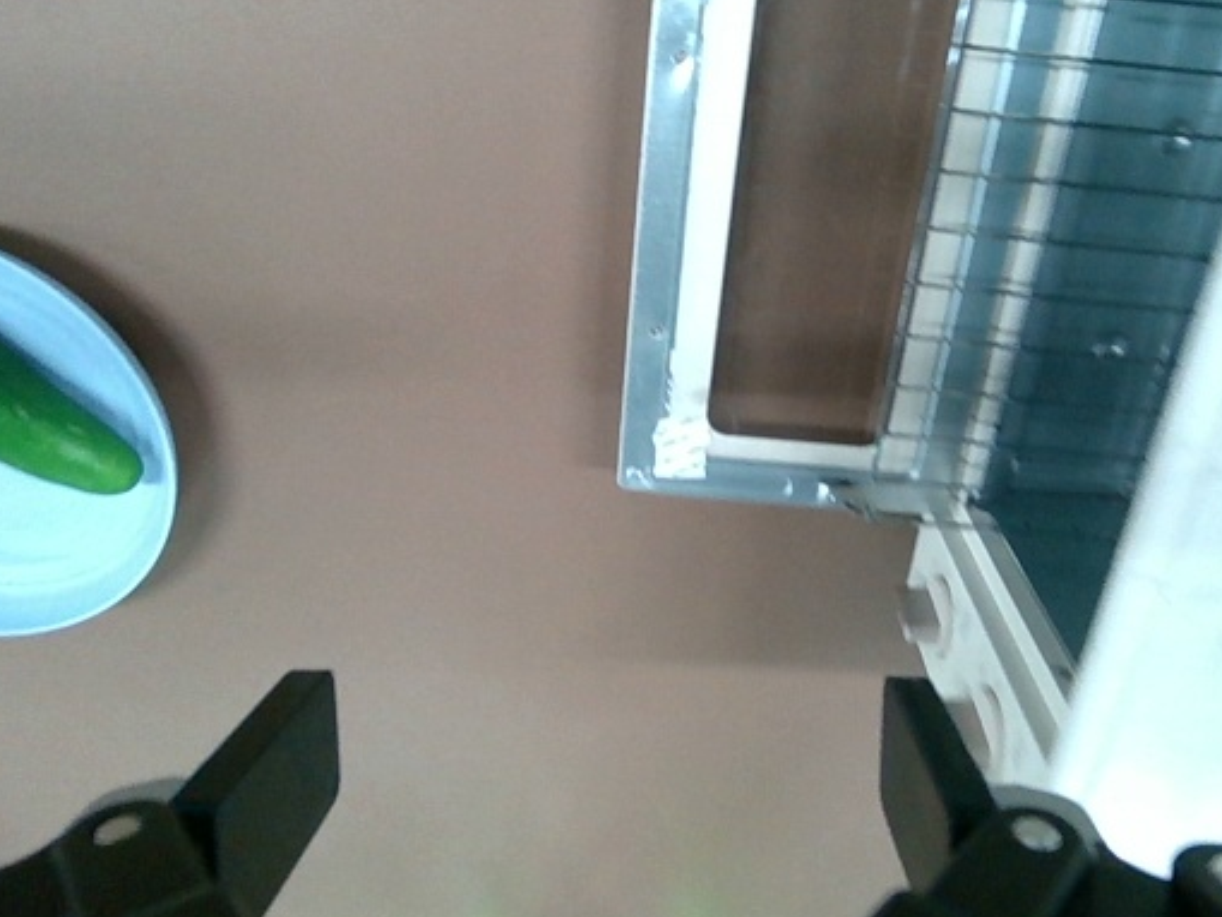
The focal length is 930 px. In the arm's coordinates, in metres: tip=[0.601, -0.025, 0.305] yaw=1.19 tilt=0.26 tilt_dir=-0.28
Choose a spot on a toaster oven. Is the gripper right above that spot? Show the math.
Toaster oven: pixel (1040, 250)
Where the gripper would land: (646, 246)
Offset right in the picture ≈ 0.172 m
Offset up in the picture ≈ -0.004 m
Picture right, in the arm's axes = (cos(yaw), sin(yaw)) = (cos(1.19), sin(1.19)) = (0.372, 0.928)
Picture up, in the arm's axes = (-sin(yaw), cos(yaw)) = (-0.928, 0.372)
Move = offset right * picture right + offset up * picture up = 0.172 * (0.372, 0.928) + (-0.004) * (-0.928, 0.372) = (0.068, 0.158) m
Target = tip + move = (0.601, -0.025) + (0.068, 0.158) = (0.669, 0.133) m
Distance to move = sqrt(0.068^2 + 0.158^2) = 0.172 m
Lined up (within 0.02 m)? 0.172 >= 0.02, so no
